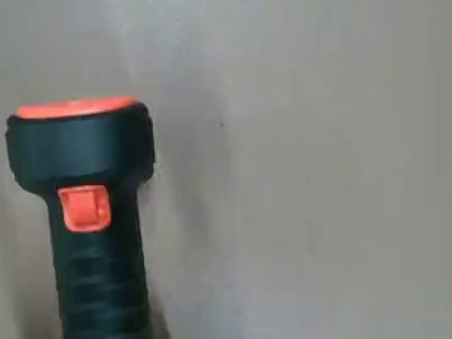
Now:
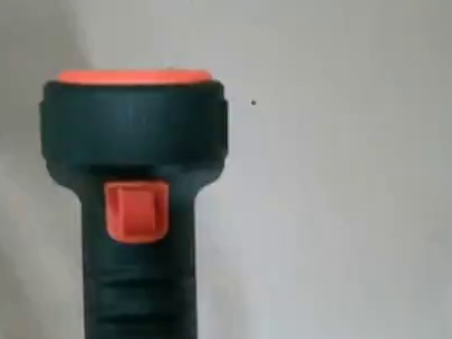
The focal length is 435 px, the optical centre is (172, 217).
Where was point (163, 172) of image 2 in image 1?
moved
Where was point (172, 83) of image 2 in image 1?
moved
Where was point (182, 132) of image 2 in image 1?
moved
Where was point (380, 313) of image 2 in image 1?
out of view
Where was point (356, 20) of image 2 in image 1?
out of view
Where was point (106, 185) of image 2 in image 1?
moved
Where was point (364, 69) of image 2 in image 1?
out of view
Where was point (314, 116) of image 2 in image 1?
out of view
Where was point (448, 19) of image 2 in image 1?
out of view
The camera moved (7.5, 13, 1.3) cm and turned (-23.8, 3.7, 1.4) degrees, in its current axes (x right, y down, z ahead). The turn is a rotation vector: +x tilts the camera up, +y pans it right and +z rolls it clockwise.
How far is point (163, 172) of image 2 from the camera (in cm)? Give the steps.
In image 1: it moved, so can't triangulate
Estimated depth ≈ 9.7 cm
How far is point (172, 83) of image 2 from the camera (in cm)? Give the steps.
In image 1: it moved, so can't triangulate
Estimated depth ≈ 9.6 cm
